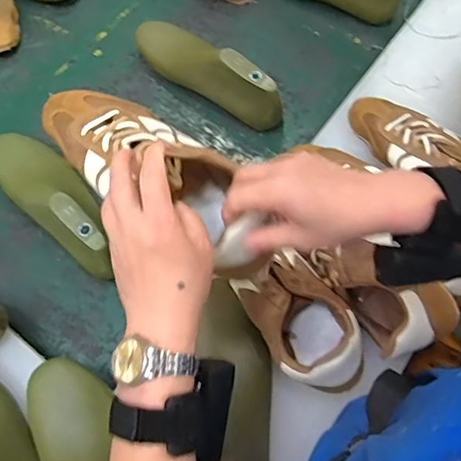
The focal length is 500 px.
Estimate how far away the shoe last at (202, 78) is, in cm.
75.4
